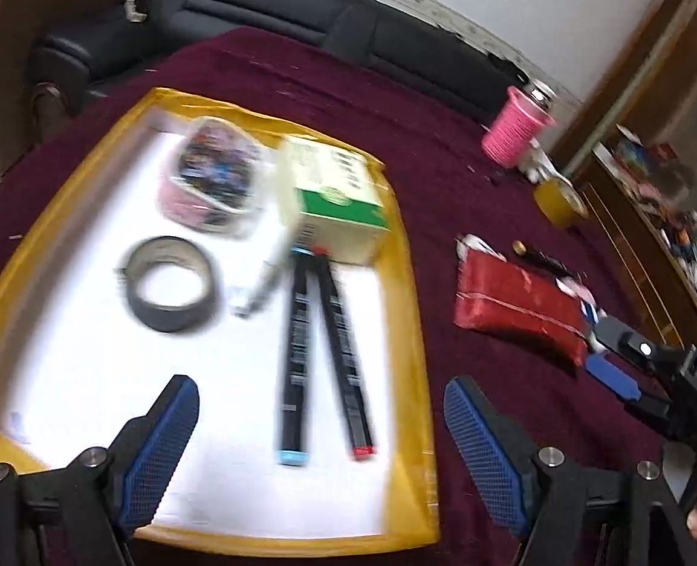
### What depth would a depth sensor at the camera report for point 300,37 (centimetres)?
125 centimetres

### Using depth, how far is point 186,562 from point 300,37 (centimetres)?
159 centimetres

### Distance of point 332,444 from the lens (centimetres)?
19 centimetres

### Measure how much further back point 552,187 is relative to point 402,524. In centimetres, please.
44 centimetres

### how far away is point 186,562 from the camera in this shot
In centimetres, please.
12 centimetres

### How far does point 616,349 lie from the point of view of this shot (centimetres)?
18 centimetres

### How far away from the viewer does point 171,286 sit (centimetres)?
21 centimetres

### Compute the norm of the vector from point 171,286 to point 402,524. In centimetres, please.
19 centimetres

